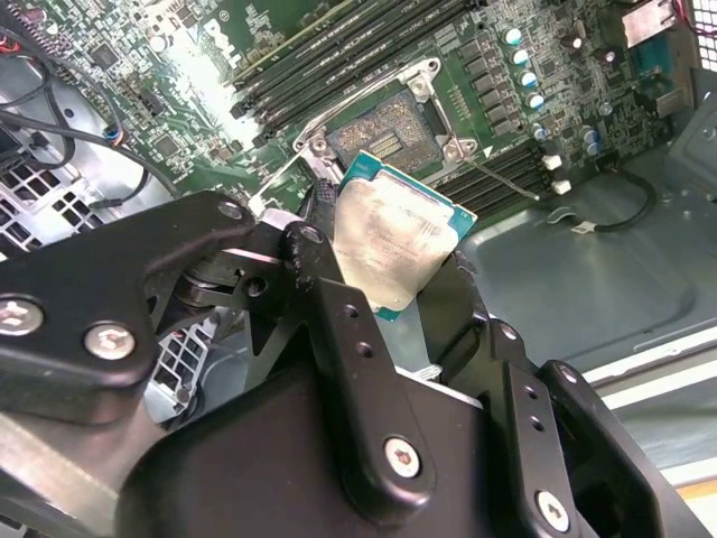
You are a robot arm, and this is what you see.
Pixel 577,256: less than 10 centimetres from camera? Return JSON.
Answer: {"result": false}
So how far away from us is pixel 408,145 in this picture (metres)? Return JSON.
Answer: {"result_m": 0.282}
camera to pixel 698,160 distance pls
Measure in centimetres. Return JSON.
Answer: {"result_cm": 21.9}
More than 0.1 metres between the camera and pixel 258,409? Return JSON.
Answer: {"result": false}
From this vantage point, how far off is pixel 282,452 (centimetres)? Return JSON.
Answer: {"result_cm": 6.2}
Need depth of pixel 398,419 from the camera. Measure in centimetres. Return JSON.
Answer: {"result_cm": 6.8}
